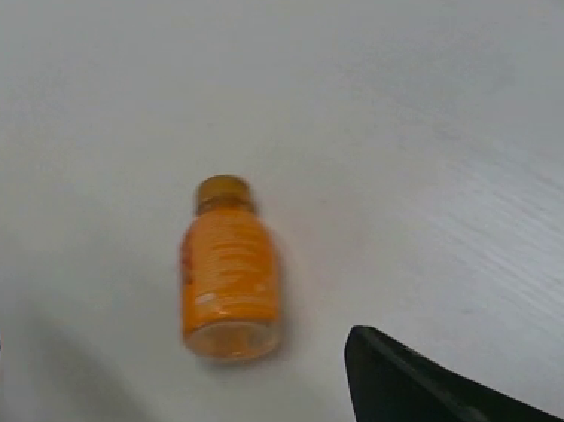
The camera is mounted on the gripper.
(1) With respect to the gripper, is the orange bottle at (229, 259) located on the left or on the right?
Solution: Right
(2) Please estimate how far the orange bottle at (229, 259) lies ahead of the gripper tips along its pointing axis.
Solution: 6.0 inches
